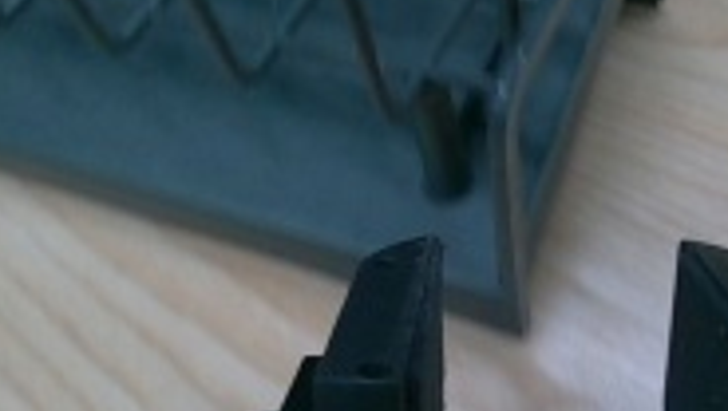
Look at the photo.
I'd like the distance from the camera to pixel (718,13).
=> 19.2cm.
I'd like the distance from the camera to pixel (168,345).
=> 17.3cm.
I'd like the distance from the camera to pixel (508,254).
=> 12.7cm.
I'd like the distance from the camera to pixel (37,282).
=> 19.0cm.
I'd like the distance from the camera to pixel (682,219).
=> 16.3cm.
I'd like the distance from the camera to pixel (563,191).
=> 17.4cm.
